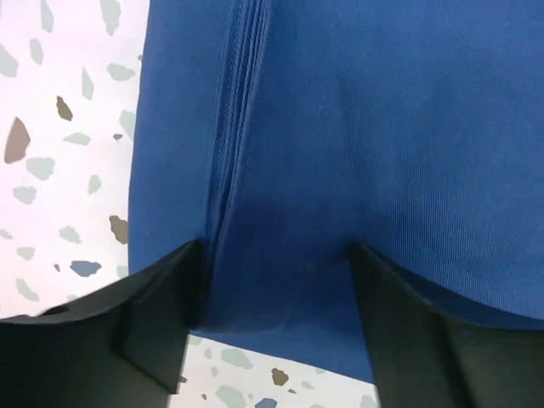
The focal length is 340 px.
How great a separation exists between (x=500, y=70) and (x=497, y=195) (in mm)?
50

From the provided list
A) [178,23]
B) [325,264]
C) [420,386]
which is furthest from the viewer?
[325,264]

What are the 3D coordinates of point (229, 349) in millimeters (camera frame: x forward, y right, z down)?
(208, -31, 88)

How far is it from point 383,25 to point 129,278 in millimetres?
129

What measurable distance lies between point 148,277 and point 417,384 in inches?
3.06

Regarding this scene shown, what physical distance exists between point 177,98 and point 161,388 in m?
0.105

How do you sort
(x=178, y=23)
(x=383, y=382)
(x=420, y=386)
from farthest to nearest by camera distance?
(x=178, y=23) > (x=383, y=382) > (x=420, y=386)

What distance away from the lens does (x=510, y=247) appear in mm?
141

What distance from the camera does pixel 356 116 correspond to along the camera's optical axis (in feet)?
0.452

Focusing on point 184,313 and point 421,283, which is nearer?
point 421,283

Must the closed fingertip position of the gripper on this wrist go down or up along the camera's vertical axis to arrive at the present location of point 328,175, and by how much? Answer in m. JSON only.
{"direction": "up", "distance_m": 0.032}

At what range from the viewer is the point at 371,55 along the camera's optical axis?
132 millimetres

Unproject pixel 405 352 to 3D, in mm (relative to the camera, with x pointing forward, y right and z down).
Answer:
(83, 32, 36)

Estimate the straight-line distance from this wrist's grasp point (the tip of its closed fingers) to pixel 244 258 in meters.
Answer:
0.014

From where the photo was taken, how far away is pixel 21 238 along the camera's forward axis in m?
0.198

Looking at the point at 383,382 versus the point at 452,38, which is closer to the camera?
the point at 383,382

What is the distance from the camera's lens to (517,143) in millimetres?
135

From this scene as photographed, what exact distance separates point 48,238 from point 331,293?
0.549ft

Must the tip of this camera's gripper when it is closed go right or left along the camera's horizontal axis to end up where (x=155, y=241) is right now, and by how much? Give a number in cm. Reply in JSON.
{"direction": "left", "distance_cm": 5.5}

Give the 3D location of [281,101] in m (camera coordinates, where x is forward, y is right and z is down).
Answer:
(0.134, 0.001, -0.043)

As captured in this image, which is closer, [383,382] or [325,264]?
[383,382]

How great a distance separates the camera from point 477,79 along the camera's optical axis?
13.1 centimetres

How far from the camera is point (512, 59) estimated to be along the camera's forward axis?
5.05 inches

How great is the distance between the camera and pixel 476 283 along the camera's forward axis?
0.146 m

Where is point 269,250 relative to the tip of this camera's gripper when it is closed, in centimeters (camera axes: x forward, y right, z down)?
(0.0, -0.3, 0.0)

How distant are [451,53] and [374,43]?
3.1 centimetres

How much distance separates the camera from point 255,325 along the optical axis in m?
0.157
